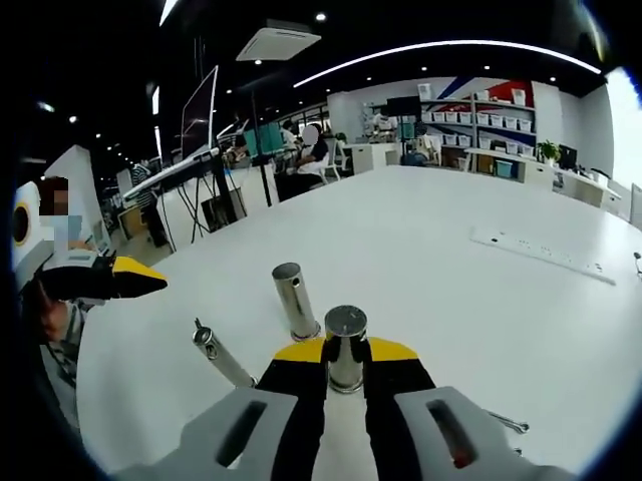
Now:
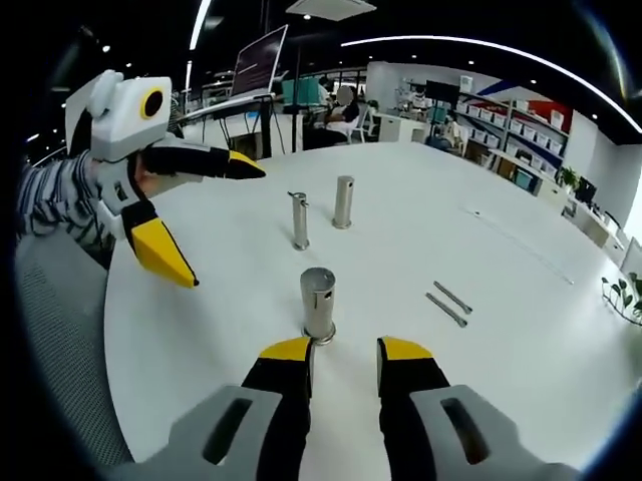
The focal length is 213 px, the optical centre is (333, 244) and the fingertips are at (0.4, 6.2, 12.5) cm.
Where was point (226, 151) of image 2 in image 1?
[110, 263]
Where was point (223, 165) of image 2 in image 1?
[112, 282]
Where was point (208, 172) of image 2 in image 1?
[102, 294]
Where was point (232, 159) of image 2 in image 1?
[116, 273]
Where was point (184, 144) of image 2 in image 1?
[70, 260]
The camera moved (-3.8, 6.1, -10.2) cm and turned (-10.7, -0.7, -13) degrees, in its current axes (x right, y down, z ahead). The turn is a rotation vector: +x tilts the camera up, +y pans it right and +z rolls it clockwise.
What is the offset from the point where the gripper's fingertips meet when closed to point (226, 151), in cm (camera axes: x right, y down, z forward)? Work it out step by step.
Same point in image 1: (110, 263)
Lens distortion: too large to triangulate
Depth ≈ 18.3 cm
Right of the camera ≈ -11.1 cm
Down from the camera ≈ -9.6 cm
From the fingertips = (right, down, depth) − fingertips = (-11.1, -9.6, 18.3) − (0.4, 6.2, 12.5) = (-11.5, -15.8, 5.8) cm
Is that point where the fingertips would close? no
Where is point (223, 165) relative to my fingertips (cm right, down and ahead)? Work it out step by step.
Same point in image 1: (112, 282)
Lens distortion: too large to triangulate
Depth ≈ 18.2 cm
Right of the camera ≈ -11.1 cm
Down from the camera ≈ -7.9 cm
From the fingertips = (right, down, depth) − fingertips = (-11.1, -7.9, 18.2) − (0.4, 6.2, 12.5) = (-11.5, -14.1, 5.7) cm
Is that point where the fingertips would close? no
